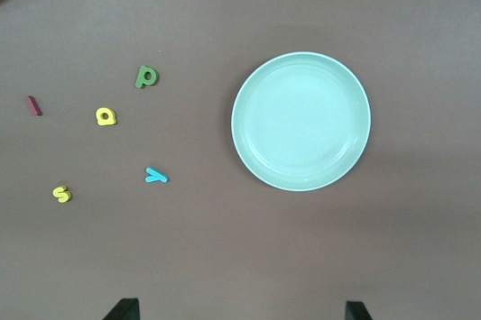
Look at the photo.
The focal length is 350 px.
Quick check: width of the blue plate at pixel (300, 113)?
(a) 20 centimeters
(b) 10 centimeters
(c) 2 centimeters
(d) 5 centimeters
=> (a) 20 centimeters
